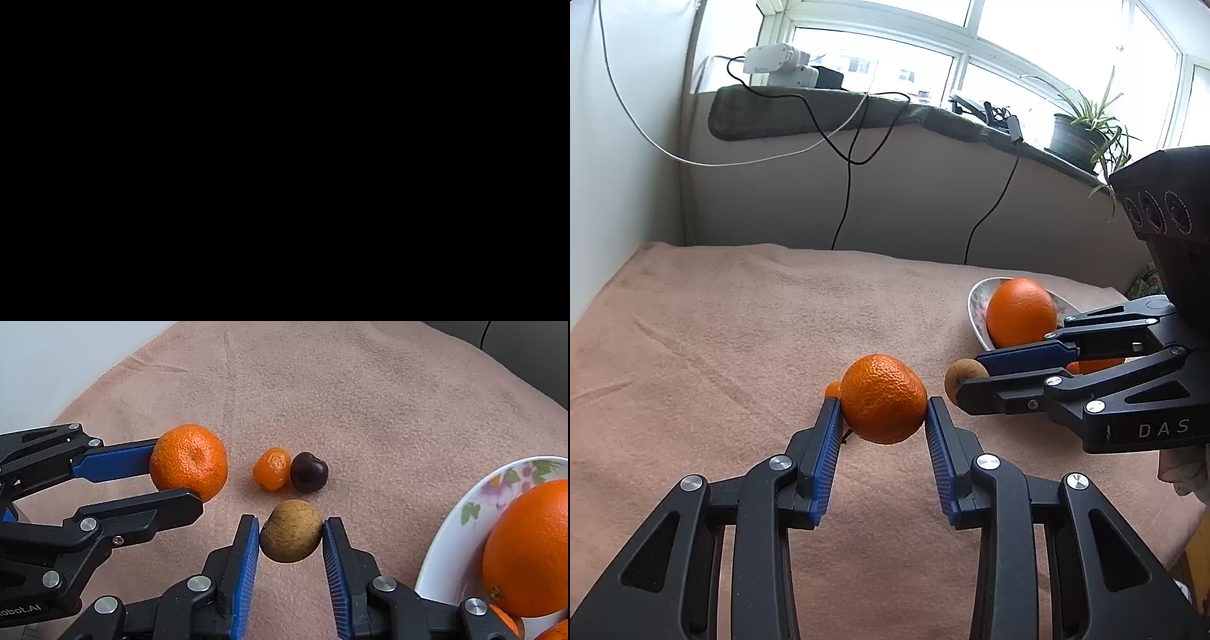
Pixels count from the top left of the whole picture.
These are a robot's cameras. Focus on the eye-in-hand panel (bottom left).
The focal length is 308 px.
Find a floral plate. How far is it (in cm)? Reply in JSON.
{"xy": [480, 497], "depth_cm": 13.6}
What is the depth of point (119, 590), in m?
0.17
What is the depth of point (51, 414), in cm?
28.0
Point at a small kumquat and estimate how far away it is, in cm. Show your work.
Location: (270, 468)
Edges: (269, 492), (273, 447)
Apparent size = sqrt((273 - 269)^2 + (492 - 447)^2) = 45 px
True size ≈ 2.8 cm
Depth = focal length * true size / apparent size = 308 * 2.8 / 45 = 19.2 cm
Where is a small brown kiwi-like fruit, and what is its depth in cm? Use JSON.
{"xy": [289, 531], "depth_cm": 11.3}
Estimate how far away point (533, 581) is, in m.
0.09
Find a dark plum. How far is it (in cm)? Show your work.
Location: (307, 472)
Edges: (291, 463), (325, 485)
Apparent size = sqrt((325 - 291)^2 + (485 - 463)^2) = 40 px
True size ≈ 2.4 cm
Depth = focal length * true size / apparent size = 308 * 2.4 / 40 = 18.5 cm
